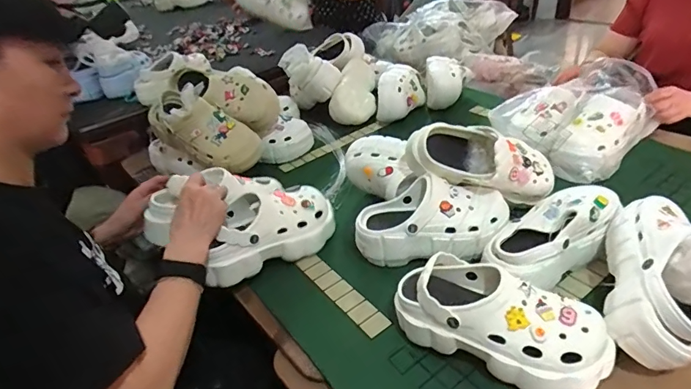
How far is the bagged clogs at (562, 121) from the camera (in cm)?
94.2
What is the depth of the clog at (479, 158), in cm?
76.3
